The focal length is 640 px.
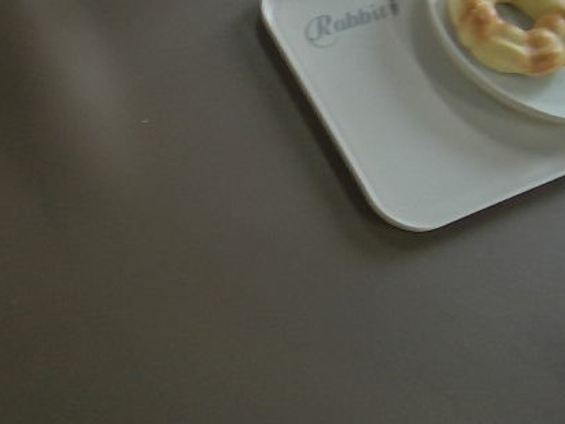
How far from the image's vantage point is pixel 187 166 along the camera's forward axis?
17.29 inches

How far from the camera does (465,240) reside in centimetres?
46.3

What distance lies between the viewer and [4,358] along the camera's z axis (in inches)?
14.10

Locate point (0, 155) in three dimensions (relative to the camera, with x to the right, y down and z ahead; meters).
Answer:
(-0.189, -0.038, 0.415)

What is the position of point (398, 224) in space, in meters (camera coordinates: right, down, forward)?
(0.080, 0.008, 0.448)

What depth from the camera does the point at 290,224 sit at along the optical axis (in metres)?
0.44

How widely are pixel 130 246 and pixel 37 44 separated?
0.590 ft

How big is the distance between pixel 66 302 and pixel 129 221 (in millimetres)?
66

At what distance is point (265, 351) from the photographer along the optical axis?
394 millimetres

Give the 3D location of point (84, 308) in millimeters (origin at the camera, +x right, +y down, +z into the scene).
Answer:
(-120, 58, 381)

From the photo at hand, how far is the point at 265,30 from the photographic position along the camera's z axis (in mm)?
506

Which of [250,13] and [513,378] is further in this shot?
[250,13]

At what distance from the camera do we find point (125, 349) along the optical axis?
37.6 centimetres

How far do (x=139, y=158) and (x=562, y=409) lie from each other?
318mm

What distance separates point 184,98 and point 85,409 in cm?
22.5

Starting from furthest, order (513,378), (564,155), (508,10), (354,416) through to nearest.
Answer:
(508,10) > (564,155) > (513,378) > (354,416)

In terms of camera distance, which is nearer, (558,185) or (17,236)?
(17,236)

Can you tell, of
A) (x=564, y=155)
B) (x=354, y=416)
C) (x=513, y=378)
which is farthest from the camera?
(x=564, y=155)

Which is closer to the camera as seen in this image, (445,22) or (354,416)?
(354,416)

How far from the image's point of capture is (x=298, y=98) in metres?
0.48

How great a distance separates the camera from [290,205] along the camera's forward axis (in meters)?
0.44

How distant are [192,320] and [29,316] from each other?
0.319 feet

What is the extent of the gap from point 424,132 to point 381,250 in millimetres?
108
